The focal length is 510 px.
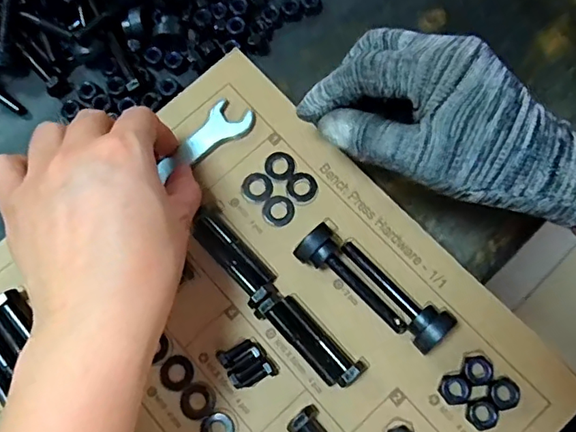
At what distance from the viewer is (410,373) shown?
29.3 cm

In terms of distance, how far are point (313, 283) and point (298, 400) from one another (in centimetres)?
6.9

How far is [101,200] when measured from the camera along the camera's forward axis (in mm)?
234

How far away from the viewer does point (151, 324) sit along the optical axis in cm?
22.3

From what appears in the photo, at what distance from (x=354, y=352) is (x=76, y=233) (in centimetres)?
16.7

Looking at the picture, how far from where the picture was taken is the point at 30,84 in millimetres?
404

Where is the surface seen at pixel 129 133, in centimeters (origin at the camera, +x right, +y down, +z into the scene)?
(-7.8, -4.0, 25.2)

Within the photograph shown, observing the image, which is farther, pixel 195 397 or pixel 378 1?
pixel 378 1

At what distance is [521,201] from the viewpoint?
260mm

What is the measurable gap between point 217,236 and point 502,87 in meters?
0.18

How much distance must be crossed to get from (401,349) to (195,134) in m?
0.18

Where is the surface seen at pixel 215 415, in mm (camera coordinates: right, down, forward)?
(-42, 115, 297)

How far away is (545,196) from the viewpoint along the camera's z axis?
0.26 meters

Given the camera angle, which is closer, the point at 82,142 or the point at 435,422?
the point at 82,142

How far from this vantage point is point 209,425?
11.63 inches

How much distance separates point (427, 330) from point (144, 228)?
0.16 meters

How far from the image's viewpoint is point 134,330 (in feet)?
0.71

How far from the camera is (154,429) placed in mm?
295

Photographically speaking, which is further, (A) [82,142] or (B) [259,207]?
(B) [259,207]

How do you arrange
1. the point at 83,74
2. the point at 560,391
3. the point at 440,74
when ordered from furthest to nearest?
the point at 83,74
the point at 560,391
the point at 440,74

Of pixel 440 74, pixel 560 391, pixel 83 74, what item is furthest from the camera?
pixel 83 74

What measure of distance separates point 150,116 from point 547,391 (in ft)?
0.87

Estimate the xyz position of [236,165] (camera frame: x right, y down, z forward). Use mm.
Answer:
(-33, -32, 332)
